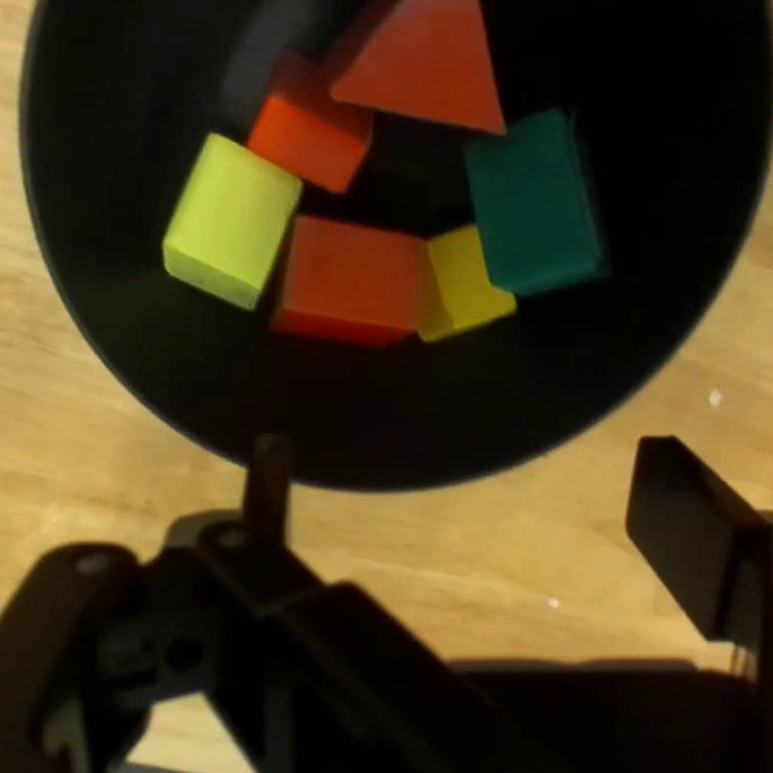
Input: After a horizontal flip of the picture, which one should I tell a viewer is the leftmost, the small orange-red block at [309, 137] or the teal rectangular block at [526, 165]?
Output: the teal rectangular block
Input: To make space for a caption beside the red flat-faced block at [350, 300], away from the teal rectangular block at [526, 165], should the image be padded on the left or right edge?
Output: left
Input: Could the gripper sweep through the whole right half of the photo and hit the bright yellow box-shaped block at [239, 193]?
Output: no
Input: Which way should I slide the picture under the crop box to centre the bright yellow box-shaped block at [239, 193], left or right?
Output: right
